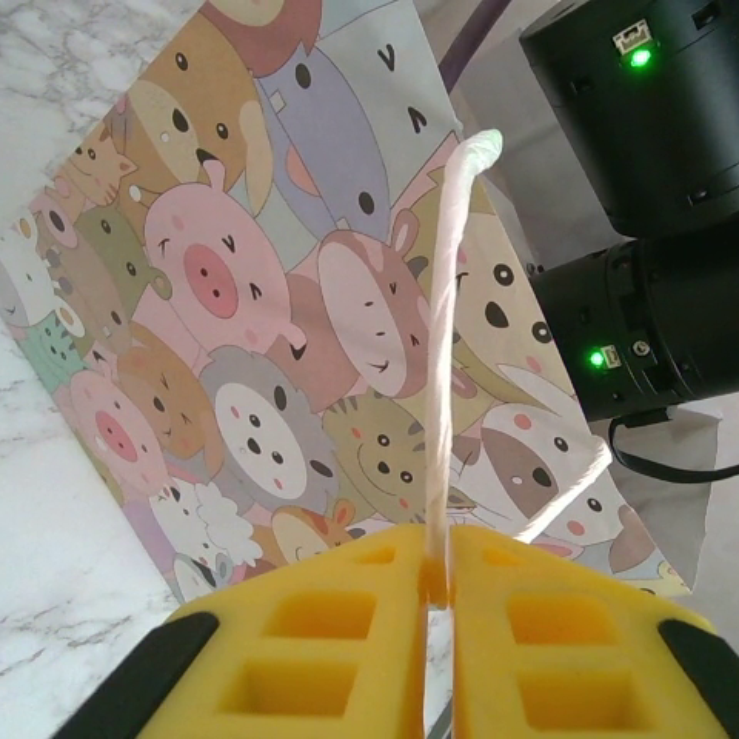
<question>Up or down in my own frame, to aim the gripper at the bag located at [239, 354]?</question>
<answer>down</answer>
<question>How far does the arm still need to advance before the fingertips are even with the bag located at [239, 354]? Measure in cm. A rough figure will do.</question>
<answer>12</answer>
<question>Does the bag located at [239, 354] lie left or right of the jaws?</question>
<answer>left</answer>
